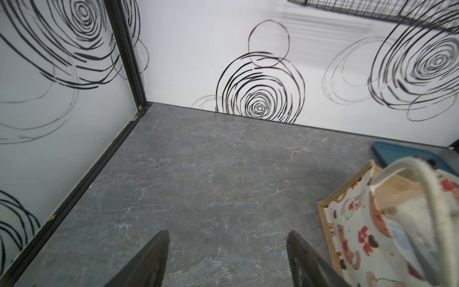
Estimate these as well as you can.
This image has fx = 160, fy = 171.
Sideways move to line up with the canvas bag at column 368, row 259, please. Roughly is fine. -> Right: 19 cm
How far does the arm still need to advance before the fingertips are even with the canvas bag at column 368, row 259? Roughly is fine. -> 6 cm
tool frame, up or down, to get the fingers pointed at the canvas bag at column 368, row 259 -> Down
